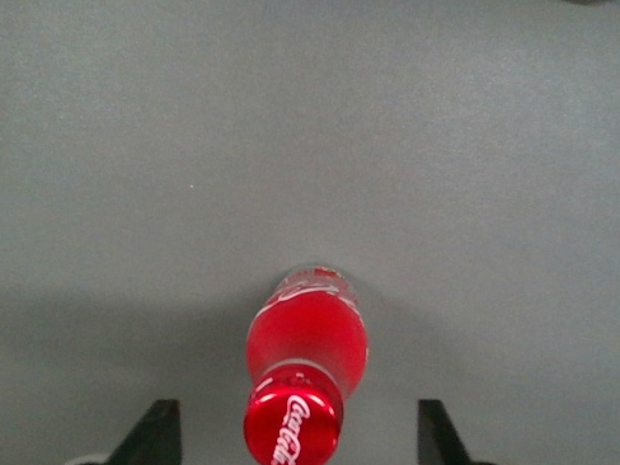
<question>Find the depth of the upright coke bottle. (in inches)</question>
<answer>6.0</answer>
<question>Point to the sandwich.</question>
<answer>Sandwich not found</answer>
